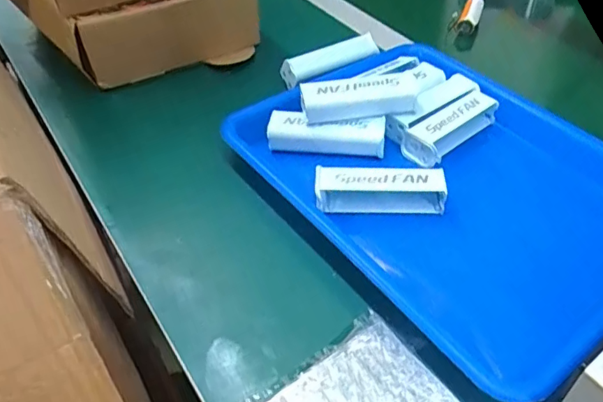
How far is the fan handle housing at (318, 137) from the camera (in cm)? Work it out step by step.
Edges: (266, 129), (384, 138)
Actual size ~ 10.4 cm
Size in pixels = sqrt((384 - 266)**2 + (138 - 129)**2) = 118 px
Focal length ~ 510 px
Depth = focal length * actual size / size in pixels = 510 * 10.4 / 118 = 44.9 cm
